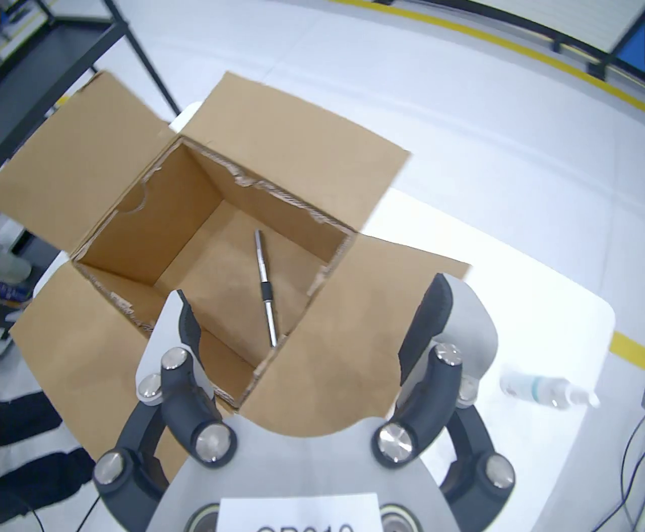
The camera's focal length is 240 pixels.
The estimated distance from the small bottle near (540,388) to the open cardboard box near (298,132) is 458 millimeters.
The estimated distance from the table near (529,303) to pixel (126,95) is 686 millimeters.
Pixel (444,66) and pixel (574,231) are 1184 millimeters apart.
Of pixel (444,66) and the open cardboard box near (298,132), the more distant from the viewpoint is pixel (444,66).
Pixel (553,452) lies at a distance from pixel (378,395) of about 377 millimeters.
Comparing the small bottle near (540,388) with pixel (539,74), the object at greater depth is pixel (539,74).
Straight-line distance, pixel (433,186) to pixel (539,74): 1144 millimeters.
